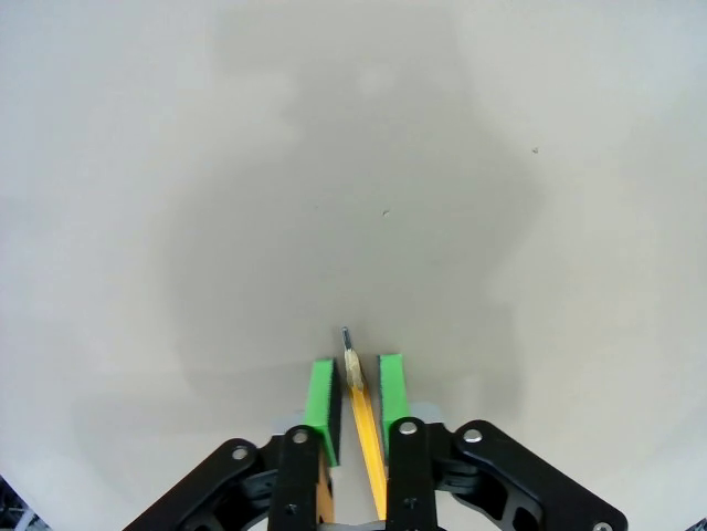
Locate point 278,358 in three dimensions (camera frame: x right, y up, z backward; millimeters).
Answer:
(-31, -34, -155)

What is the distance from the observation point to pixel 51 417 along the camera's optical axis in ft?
0.57

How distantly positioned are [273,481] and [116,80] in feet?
0.46

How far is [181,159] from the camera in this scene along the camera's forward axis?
125 mm

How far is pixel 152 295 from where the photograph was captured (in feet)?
0.47

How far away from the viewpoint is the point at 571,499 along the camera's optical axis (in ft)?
0.24

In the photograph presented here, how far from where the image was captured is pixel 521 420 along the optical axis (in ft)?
0.56

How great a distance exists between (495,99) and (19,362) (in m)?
0.26

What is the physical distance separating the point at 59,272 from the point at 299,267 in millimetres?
108

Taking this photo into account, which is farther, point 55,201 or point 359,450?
point 359,450

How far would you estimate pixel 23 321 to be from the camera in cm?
15.0

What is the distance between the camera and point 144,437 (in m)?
0.18

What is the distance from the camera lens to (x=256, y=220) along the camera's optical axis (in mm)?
134

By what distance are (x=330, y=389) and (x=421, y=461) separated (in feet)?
0.17

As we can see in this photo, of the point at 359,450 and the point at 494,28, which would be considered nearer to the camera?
the point at 494,28

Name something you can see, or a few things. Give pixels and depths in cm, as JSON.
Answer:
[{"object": "orange pencil", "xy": [361, 425], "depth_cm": 16.1}, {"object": "counter", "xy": [464, 199], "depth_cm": 13.1}]

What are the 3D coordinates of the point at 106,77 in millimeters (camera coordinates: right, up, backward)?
(-89, 70, -111)

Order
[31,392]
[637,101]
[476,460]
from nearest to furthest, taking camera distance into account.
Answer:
[476,460], [637,101], [31,392]
